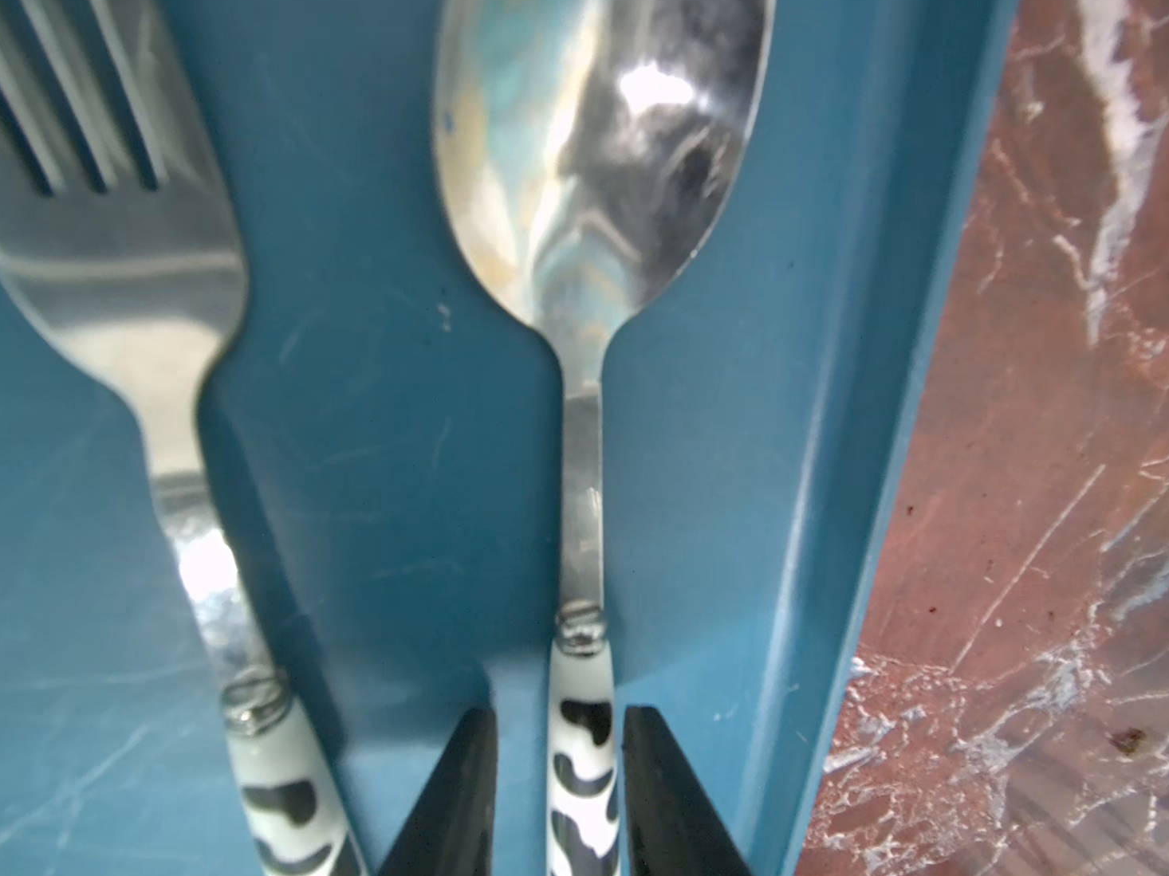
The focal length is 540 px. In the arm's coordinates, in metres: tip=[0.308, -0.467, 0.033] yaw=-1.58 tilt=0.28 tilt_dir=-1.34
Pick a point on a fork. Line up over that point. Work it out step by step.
Fork: at (117, 221)
Spot straight below the gripper: (559, 730)
Gap right in the image: about -0.047 m
Gap up in the image: about 0.081 m
Image right, in the arm's axes = (cos(yaw), sin(yaw)) = (cos(-1.58), sin(-1.58)) = (-0.009, -1.000)
Image up, in the arm's axes = (-sin(yaw), cos(yaw)) = (1.000, -0.009)
Move = gap right * image right + gap up * image up = -0.047 * (-0.009, -1.000) + 0.081 * (1.000, -0.009) = (0.081, 0.046) m
Target = tip + move = (0.308, -0.467) + (0.081, 0.046) = (0.389, -0.421) m
Length of the move = sqrt(0.081^2 + 0.046^2) = 0.093 m
Lined up before the move (within 0.02 m)? 0.093 >= 0.02, so no
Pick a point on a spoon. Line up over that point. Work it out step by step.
Spoon: at (596, 140)
Spot straight below the gripper: (559, 730)
Gap right in the image: about 0.005 m
Gap up in the image: about 0.088 m
Image right, in the arm's axes = (cos(yaw), sin(yaw)) = (cos(-1.58), sin(-1.58)) = (-0.009, -1.000)
Image up, in the arm's axes = (-sin(yaw), cos(yaw)) = (1.000, -0.009)
Move = gap right * image right + gap up * image up = 0.005 * (-0.009, -1.000) + 0.088 * (1.000, -0.009) = (0.088, -0.006) m
Target = tip + move = (0.308, -0.467) + (0.088, -0.006) = (0.396, -0.473) m
Length of the move = sqrt(0.088^2 + (-0.006)^2) = 0.088 m
Lined up before the move (within 0.02 m)? 0.088 >= 0.02, so no
